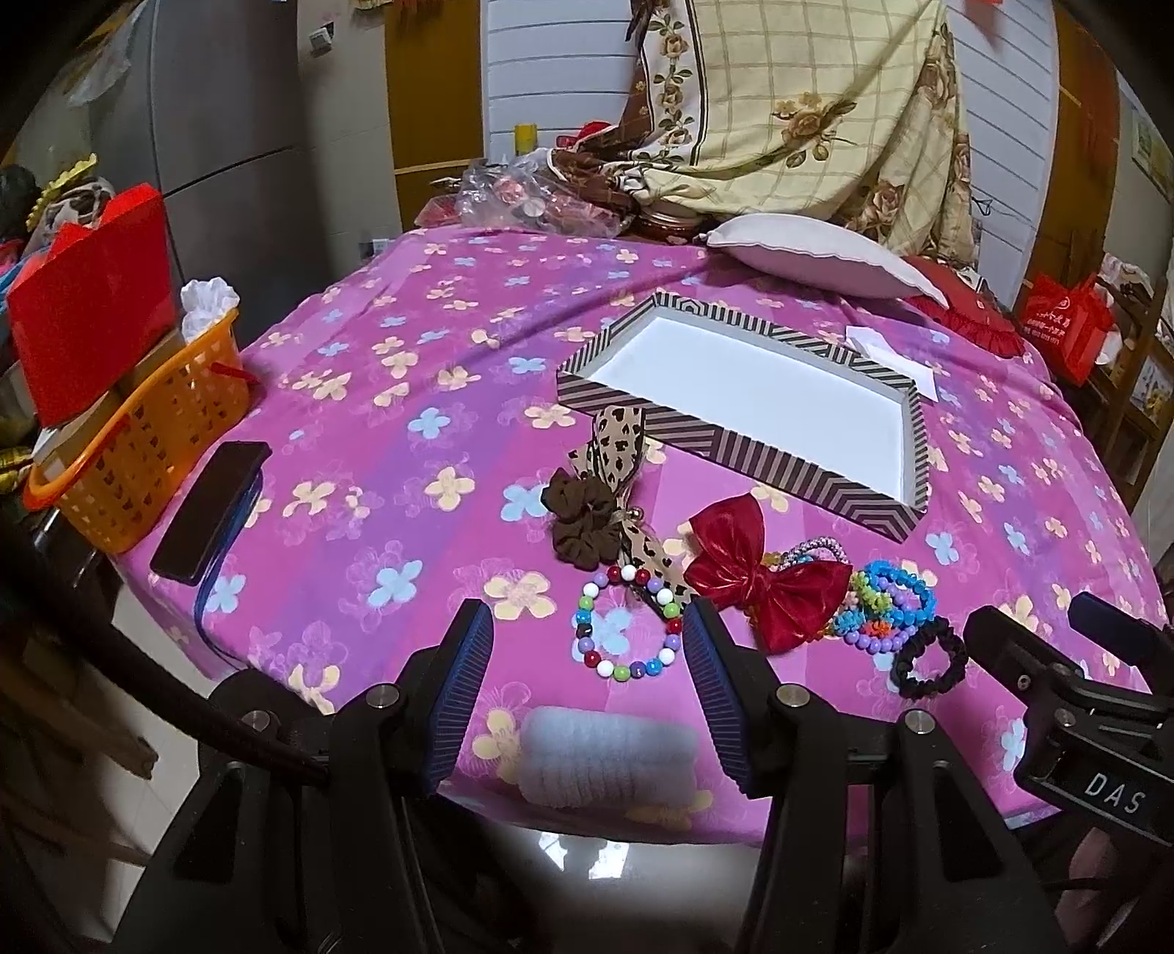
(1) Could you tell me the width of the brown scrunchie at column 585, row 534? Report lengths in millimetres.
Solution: Approx. 40mm
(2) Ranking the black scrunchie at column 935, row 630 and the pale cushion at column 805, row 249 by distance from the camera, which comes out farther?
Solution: The pale cushion
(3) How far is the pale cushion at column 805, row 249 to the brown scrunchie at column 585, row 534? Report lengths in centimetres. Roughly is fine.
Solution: Approx. 57cm
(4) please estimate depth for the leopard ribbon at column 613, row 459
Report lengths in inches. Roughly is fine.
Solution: Approx. 11in
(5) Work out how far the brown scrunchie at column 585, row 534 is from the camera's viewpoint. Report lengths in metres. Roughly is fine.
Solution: Approx. 0.28m
